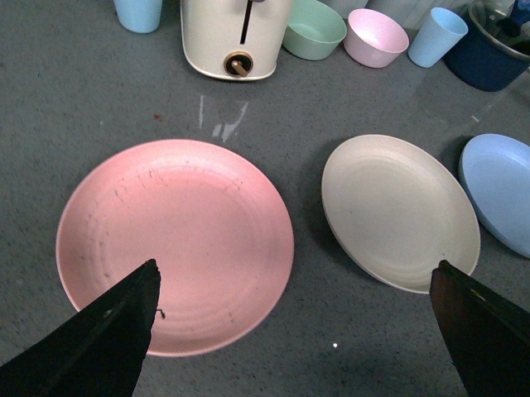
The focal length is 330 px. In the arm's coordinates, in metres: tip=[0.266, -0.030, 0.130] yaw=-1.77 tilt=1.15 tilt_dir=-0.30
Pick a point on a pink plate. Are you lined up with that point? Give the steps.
Pink plate: at (186, 204)
Where the gripper would land if lowered straight down: (213, 375)
Error right in the image ≈ -0.046 m
Error up in the image ≈ 0.167 m
Image right, in the arm's axes = (cos(yaw), sin(yaw)) = (cos(-1.77), sin(-1.77)) = (-0.198, -0.980)
Image up, in the arm's axes = (-sin(yaw), cos(yaw)) = (0.980, -0.198)
Move = error right * image right + error up * image up = -0.046 * (-0.198, -0.980) + 0.167 * (0.980, -0.198) = (0.173, 0.012) m
Goal = tip + move = (0.266, -0.030) + (0.173, 0.012) = (0.439, -0.018) m
Length of the move = sqrt(0.173^2 + 0.012^2) = 0.173 m
Lined up (within 0.02 m)? 0.173 >= 0.02, so no
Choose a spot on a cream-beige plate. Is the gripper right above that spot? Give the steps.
Cream-beige plate: at (400, 214)
Where the gripper would land if lowered straight down: (213, 375)
Error right in the image ≈ 0.221 m
Error up in the image ≈ 0.194 m
Image right, in the arm's axes = (cos(yaw), sin(yaw)) = (cos(-1.77), sin(-1.77)) = (-0.198, -0.980)
Image up, in the arm's axes = (-sin(yaw), cos(yaw)) = (0.980, -0.198)
Move = error right * image right + error up * image up = 0.221 * (-0.198, -0.980) + 0.194 * (0.980, -0.198) = (0.146, -0.255) m
Goal = tip + move = (0.266, -0.030) + (0.146, -0.255) = (0.412, -0.285) m
Length of the move = sqrt(0.146^2 + (-0.255)^2) = 0.294 m
Lined up (within 0.02 m)? 0.294 >= 0.02, so no
